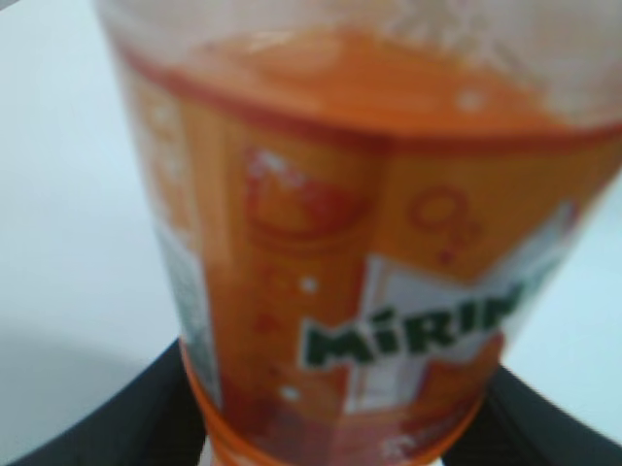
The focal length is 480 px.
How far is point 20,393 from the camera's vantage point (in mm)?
158

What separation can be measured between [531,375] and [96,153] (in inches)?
8.96

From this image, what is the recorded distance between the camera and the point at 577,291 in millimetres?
218

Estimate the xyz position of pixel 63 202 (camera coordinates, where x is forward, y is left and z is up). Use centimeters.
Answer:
(22.3, 11.5, 0.7)

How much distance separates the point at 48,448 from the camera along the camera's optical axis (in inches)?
2.79

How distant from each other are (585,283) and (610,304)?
0.042ft

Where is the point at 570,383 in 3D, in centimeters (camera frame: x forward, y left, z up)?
(18.4, -9.8, -6.4)

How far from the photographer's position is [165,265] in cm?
20.4

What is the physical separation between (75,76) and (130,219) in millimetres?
139

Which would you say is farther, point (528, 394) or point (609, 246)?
point (609, 246)

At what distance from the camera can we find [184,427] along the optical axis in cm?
9.4

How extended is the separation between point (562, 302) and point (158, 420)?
7.47 inches

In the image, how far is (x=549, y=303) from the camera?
0.212 meters

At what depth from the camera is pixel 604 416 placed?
0.175 m

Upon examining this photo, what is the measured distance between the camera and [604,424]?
173 mm

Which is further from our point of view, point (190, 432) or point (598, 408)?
point (598, 408)

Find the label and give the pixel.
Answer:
(390, 320)

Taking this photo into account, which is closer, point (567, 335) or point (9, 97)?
point (567, 335)
